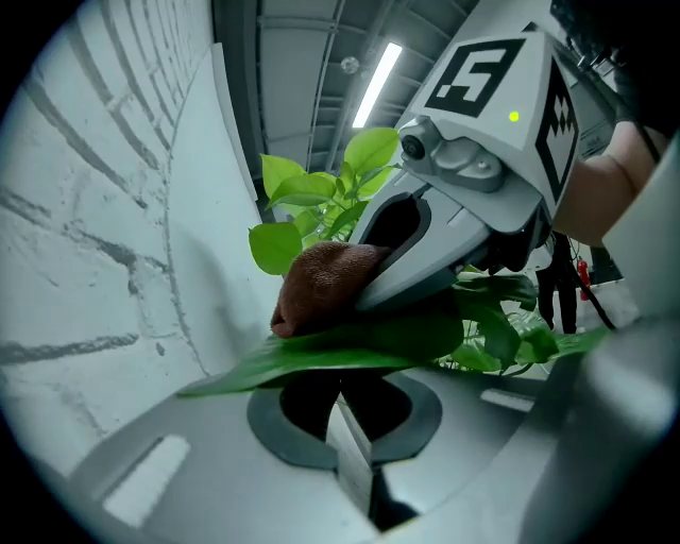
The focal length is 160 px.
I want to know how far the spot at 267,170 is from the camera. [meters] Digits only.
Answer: 0.292
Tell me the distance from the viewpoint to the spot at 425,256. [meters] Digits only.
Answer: 0.099
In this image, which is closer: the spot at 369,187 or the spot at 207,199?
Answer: spot at 207,199
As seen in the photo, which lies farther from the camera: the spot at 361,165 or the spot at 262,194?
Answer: spot at 262,194
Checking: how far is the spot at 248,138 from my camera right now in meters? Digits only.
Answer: 1.533
